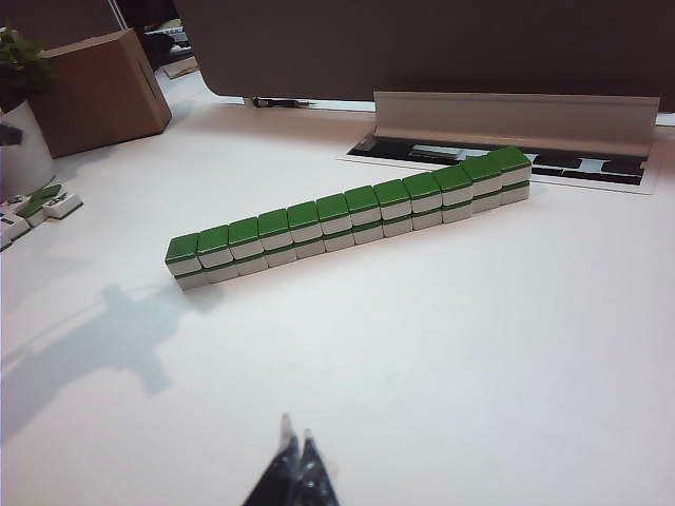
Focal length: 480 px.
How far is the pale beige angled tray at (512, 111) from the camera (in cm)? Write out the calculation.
True size ~ 36.0 cm
Edges: (376, 118), (654, 129)
Apparent size = sqrt((654 - 376)**2 + (129 - 118)**2) = 278 px
Depth = focal length * true size / apparent size = 480 * 36.0 / 278 = 62.2 cm
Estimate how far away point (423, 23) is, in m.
0.63
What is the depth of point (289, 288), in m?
0.49
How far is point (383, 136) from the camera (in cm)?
72.3
